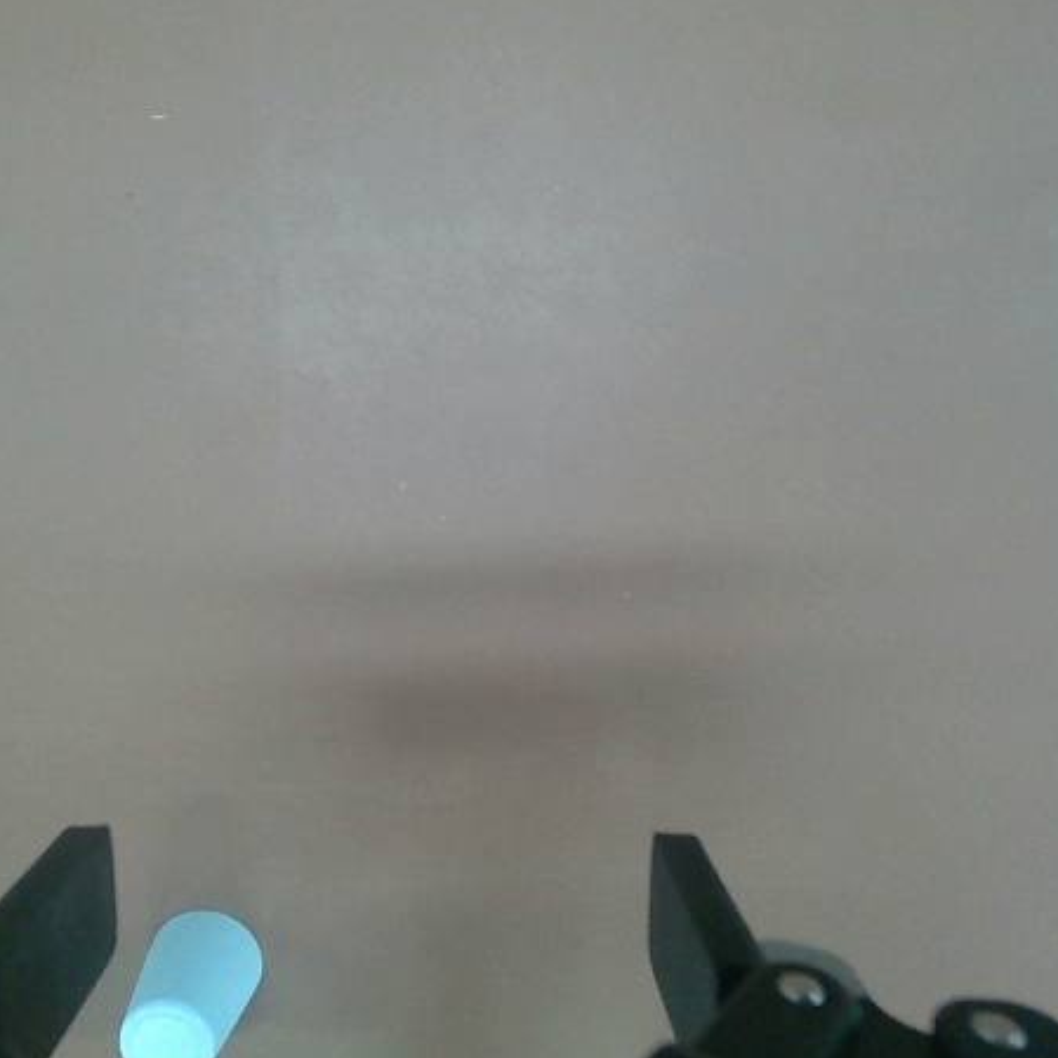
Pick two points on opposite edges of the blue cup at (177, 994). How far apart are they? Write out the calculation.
Actual span ≈ 6.6 cm
Edges: (140, 976), (237, 1024)
Span in the image = √((237 - 140)² + (1024 - 976)²) = 108 px
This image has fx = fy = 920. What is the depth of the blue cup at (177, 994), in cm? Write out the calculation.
Depth = focal length × actual span / span in the image = 920 × 6.6 / 108 = 56.2 cm
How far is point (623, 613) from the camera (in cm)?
57.3
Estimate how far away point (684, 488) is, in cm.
56.1
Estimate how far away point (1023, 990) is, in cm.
60.3
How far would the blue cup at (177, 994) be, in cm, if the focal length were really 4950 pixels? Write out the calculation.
Depth = focal length × actual span / span in the image = 4950 × 6.6 / 108 = 302.5 cm
